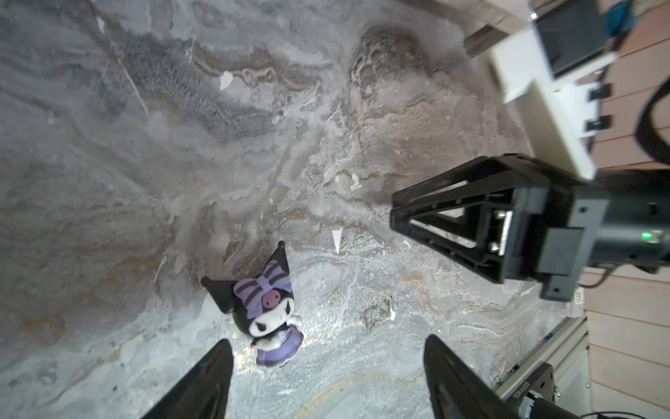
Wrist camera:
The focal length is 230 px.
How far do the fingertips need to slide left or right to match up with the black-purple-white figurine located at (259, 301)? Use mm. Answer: left: 38 mm
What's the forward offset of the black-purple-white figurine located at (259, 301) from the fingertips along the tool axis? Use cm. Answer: 3.2 cm
